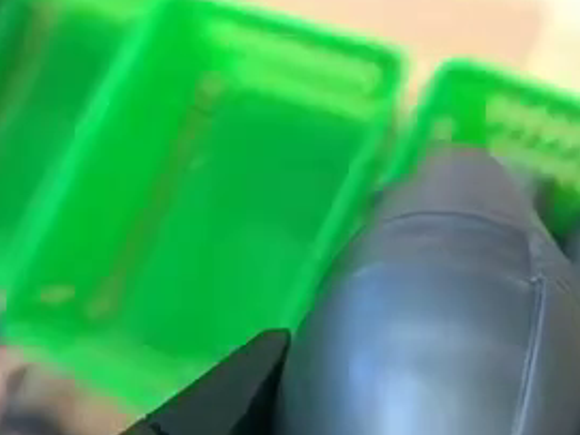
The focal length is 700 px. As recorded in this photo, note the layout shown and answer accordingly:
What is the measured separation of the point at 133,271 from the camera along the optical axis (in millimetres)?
317

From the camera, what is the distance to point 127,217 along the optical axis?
0.309 meters

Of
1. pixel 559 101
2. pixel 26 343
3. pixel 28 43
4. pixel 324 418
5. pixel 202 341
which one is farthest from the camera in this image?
pixel 28 43

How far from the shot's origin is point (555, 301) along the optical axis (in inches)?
3.17

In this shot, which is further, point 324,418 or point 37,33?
point 37,33

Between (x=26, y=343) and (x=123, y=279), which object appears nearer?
(x=26, y=343)

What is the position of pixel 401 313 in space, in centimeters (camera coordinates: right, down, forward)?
(1.3, 1.1, 7.8)

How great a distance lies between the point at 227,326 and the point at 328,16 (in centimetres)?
14.9

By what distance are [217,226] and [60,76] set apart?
0.416 ft

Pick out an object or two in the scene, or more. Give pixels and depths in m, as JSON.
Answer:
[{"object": "grey bottle", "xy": [435, 369], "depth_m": 0.071}]

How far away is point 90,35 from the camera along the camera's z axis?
0.373 meters

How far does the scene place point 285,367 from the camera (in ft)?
0.292

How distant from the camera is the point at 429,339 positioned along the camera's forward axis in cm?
7.4

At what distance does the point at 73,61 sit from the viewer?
0.372 m

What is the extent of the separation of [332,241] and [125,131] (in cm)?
10.9

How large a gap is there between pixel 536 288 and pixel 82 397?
0.275 meters

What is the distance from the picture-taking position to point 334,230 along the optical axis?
0.231m

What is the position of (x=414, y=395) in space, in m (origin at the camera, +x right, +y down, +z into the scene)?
(0.013, 0.018, 0.070)
